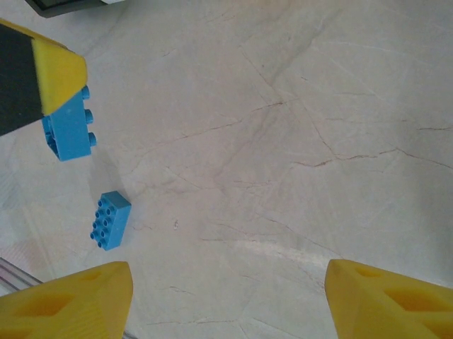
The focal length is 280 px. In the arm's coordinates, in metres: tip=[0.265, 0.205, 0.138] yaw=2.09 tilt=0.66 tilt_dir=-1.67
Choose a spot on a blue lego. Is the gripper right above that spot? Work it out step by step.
Blue lego: pixel (68, 138)
Going straight down, the gripper lands at: (322, 204)
Offset right in the picture ~ -0.127 m
Offset up in the picture ~ 0.048 m
Picture right, in the arm's axes = (cos(yaw), sin(yaw)) = (cos(2.09), sin(2.09)) = (-0.496, 0.868)
Picture up, in the arm's axes = (-sin(yaw), cos(yaw)) = (-0.868, -0.496)
Move = offset right * picture right + offset up * picture up = -0.127 * (-0.496, 0.868) + 0.048 * (-0.868, -0.496) = (0.021, -0.134) m
New position = tip + move = (0.265, 0.205) + (0.021, -0.134) = (0.286, 0.071) m
Distance to move = sqrt(0.021**2 + (-0.134)**2) = 0.136 m
Lined up (within 0.02 m)? 0.136 >= 0.02, so no
